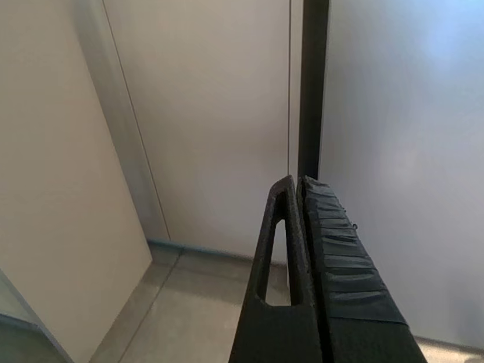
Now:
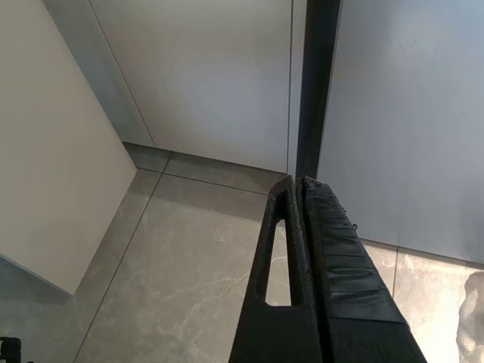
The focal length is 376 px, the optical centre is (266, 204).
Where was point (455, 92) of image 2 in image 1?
[414, 177]
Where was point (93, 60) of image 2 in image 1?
[130, 164]
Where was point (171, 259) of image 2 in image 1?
[176, 345]
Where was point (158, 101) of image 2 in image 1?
[179, 198]
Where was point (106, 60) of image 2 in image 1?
[141, 164]
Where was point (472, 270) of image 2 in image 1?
[466, 356]
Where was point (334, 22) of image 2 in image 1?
[318, 128]
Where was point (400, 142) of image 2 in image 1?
[378, 222]
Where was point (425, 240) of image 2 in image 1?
[416, 322]
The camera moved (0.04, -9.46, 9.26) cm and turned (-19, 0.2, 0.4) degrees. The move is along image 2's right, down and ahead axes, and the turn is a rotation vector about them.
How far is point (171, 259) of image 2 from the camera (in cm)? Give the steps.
Same point in image 1: (176, 345)
Lens distortion: small
Corrected for the turn = (176, 345) rotated by (19, -0.2, -0.4) degrees = (181, 215)
Shift in y = 215 - 259 = -44 px
Pixels from centre = 215 - 204 = 11 px
Depth = (focal length * move down - pixels from centre * move ahead) / shift = (376 * (-9.46) - 11 * 9.26) / (-44) = (-3556.96 - 101.86) / (-44) = -3658.82 / (-44) = 83.2 cm
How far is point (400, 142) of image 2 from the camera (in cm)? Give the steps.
Same point in image 1: (378, 222)
Lens distortion: small
Corrected for the turn = (378, 222) rotated by (19, -0.2, -0.4) degrees = (381, 94)
Shift in y = 94 - 142 = -48 px
Pixels from centre = 94 - 204 = -110 px
Depth = (focal length * move down - pixels from centre * move ahead) / shift = (376 * (-9.46) - (-110) * 9.26) / (-48) = (-3556.96 - (-1018.6)) / (-48) = -2538.36 / (-48) = 52.9 cm
